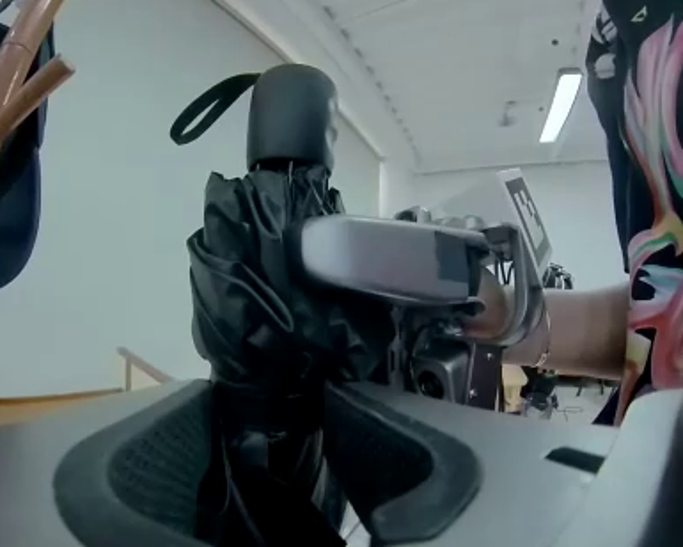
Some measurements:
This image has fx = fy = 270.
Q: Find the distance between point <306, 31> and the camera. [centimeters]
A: 152.1 centimeters
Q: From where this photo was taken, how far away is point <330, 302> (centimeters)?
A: 9.4 centimeters
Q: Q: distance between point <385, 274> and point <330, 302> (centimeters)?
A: 2.2 centimeters
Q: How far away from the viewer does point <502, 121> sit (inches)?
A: 115.0 inches
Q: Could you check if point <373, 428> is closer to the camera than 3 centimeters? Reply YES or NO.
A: NO
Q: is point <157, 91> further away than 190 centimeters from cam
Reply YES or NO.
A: NO
